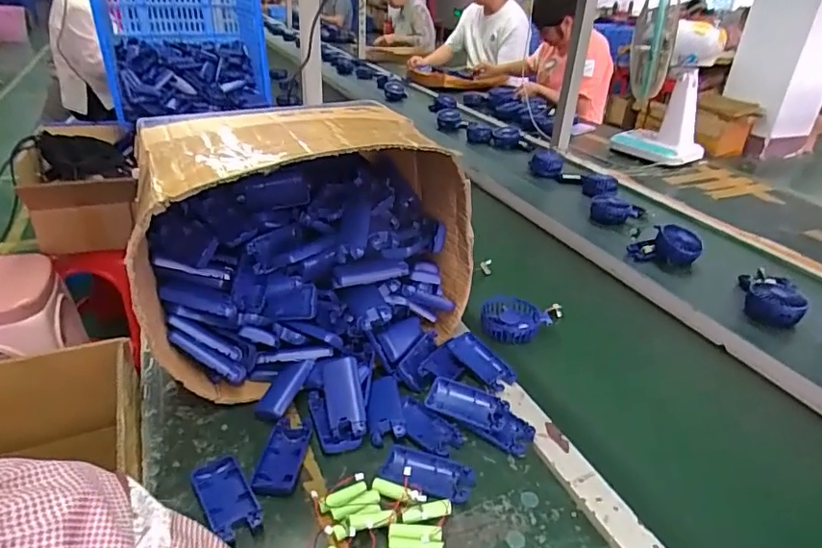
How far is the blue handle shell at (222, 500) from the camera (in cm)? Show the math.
Edge pixels: (217, 458), (254, 534)
Actual size: about 8.5 cm
Size in pixels = sqrt((254 - 217)^2 + (534 - 458)^2) = 85 px
Focal length: about 540 px
Depth = focal length * actual size / size in pixels = 540 * 8.5 / 85 = 54.0 cm
